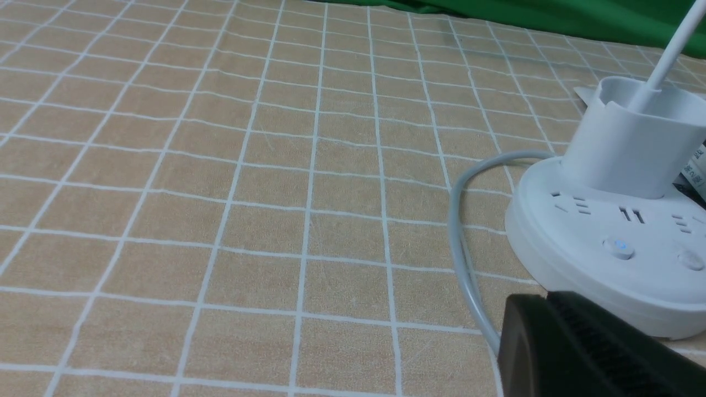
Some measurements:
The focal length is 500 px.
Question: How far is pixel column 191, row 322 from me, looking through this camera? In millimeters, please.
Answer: 242 millimeters

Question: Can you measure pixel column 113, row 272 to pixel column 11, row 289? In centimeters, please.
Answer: 4.6 centimeters

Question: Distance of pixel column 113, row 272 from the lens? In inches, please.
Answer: 10.2 inches

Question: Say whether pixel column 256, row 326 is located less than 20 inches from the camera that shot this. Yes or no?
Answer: Yes

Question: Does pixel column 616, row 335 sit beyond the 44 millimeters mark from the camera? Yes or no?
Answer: Yes

